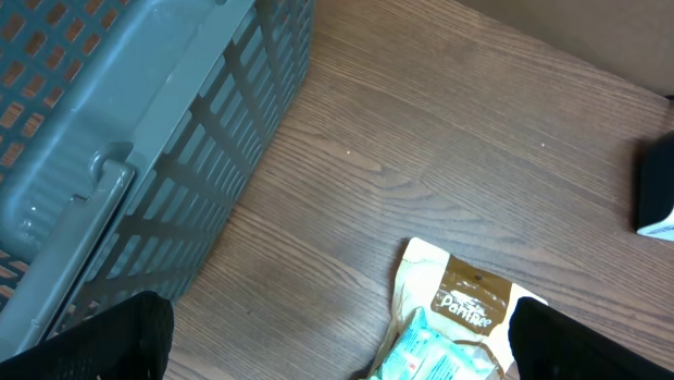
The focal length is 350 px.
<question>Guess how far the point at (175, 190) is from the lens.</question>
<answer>211 mm.</answer>
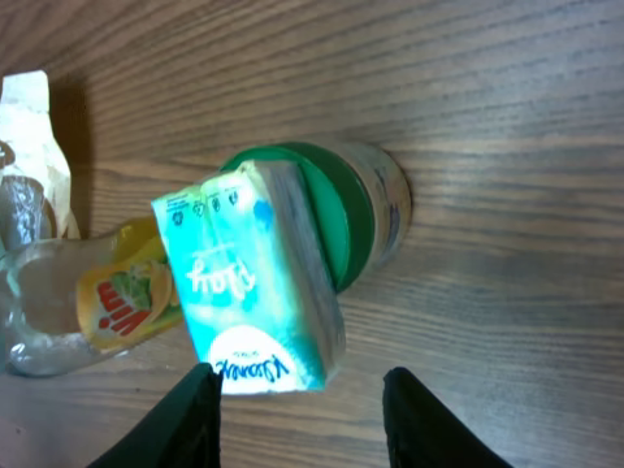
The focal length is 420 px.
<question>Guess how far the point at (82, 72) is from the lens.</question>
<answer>309 mm.</answer>
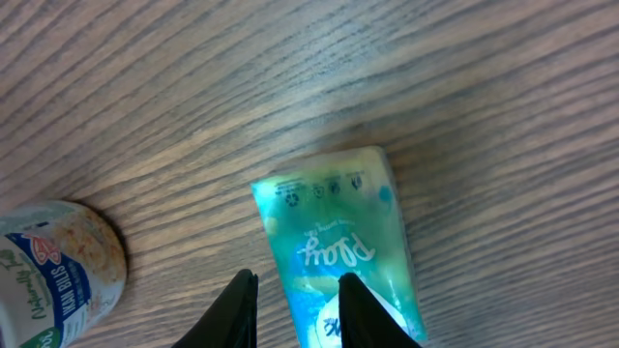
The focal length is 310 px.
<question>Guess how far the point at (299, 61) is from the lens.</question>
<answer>131 mm.</answer>
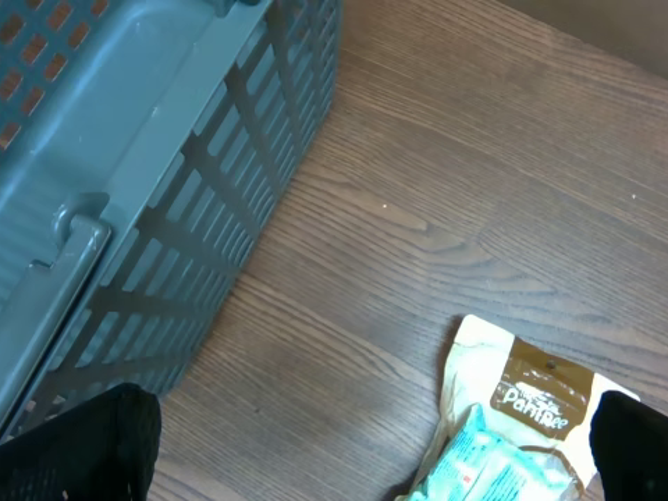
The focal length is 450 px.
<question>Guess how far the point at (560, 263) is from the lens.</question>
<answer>402 mm.</answer>
